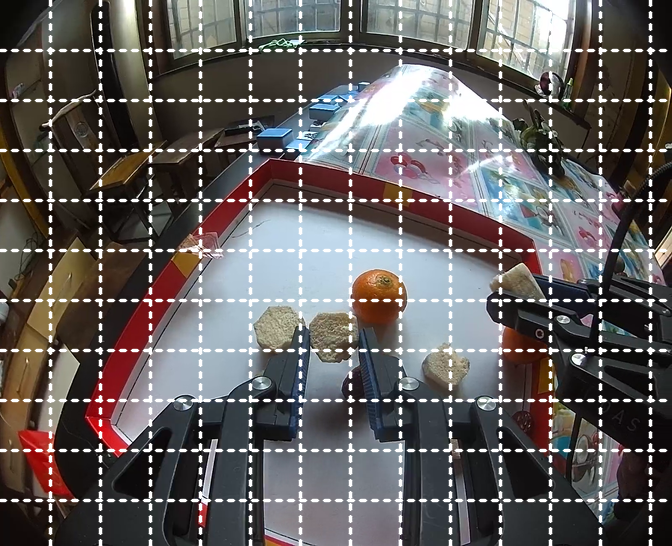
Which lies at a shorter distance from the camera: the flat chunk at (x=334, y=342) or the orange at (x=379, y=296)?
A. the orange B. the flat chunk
B
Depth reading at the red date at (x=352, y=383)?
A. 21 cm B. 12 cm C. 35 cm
B
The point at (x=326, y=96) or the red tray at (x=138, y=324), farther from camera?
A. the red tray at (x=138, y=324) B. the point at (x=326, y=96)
B
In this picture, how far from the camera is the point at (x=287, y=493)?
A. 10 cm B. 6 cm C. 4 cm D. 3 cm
A
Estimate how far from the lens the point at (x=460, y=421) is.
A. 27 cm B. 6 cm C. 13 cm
B
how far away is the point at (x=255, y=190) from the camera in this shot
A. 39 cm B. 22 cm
B
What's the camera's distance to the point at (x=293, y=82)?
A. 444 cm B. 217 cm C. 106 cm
C
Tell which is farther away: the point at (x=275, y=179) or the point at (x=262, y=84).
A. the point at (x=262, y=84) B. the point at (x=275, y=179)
A
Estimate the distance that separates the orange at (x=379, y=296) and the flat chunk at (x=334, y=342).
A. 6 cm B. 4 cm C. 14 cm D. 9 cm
B
